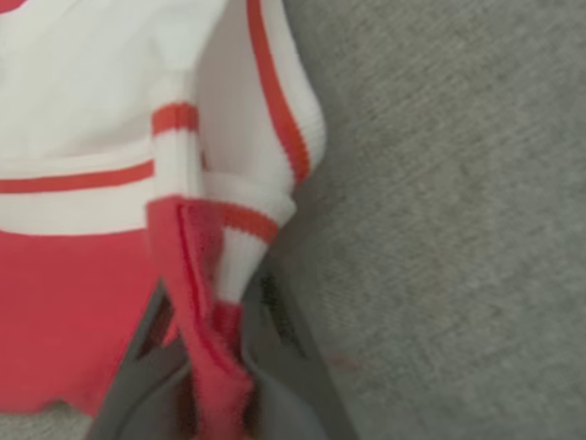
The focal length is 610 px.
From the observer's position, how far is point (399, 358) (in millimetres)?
96

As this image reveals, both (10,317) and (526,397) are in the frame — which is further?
(10,317)

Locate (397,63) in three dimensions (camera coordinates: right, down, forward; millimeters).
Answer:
(17, -26, 106)

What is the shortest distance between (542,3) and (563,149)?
2.2 cm

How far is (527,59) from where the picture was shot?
0.093m

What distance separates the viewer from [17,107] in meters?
0.169

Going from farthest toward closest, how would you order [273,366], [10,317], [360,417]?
[10,317] > [360,417] > [273,366]

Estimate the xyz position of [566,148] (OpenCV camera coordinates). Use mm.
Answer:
(36, -10, 88)

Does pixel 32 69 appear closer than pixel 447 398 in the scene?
No

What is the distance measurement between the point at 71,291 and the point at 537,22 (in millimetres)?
107

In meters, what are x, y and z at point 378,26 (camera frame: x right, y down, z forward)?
(0.015, -0.034, 0.109)

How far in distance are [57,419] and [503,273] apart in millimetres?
110

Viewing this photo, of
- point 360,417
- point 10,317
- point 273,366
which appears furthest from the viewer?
point 10,317

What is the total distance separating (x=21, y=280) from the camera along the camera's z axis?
0.485ft

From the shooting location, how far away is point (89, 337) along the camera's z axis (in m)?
0.131

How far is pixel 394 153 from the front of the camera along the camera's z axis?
0.103m

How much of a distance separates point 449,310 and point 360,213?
0.021 meters

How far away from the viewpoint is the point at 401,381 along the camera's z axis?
0.095 meters

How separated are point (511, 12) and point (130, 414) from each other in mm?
79

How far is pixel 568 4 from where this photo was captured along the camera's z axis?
0.298 feet

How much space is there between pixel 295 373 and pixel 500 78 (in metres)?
0.053

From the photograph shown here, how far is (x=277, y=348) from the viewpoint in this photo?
0.082m

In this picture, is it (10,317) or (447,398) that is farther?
(10,317)
